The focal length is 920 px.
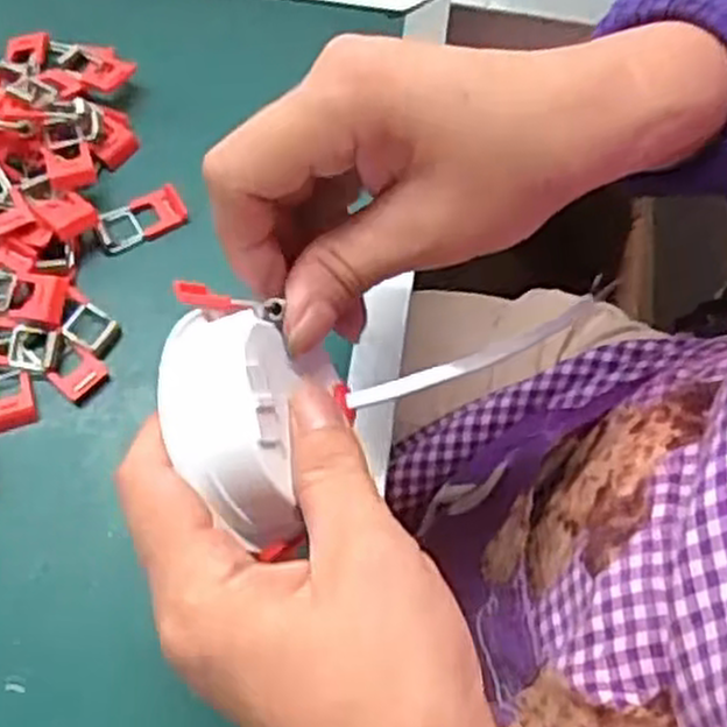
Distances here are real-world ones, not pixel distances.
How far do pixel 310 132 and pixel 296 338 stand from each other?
0.058 metres

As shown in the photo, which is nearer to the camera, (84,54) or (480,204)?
(480,204)

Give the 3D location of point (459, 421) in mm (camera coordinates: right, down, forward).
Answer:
(52, 31, 499)

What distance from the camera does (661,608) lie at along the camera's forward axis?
314 millimetres

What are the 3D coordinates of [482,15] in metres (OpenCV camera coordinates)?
(0.059, -0.172, 0.451)

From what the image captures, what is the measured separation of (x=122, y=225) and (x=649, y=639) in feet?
0.838

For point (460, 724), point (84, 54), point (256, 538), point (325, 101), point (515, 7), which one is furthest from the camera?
point (515, 7)

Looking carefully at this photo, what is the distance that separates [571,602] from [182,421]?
0.186 meters

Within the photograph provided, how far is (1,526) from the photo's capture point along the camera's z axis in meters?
0.324

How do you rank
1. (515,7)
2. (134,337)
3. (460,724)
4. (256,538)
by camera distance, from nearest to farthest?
(460,724) → (256,538) → (134,337) → (515,7)

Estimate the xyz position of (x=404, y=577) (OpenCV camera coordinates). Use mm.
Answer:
(10, 51, 222)

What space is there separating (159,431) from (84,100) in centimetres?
20.3

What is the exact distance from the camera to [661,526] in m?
0.327

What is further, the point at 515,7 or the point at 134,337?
the point at 515,7

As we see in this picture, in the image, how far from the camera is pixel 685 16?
281 millimetres

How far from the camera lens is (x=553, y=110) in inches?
9.54

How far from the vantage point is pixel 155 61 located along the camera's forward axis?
41.2 centimetres

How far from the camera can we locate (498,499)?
46.7 centimetres

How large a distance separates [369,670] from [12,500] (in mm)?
176

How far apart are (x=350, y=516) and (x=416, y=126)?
10.2 centimetres

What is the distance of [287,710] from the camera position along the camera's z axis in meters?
0.207

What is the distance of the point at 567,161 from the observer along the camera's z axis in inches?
9.88
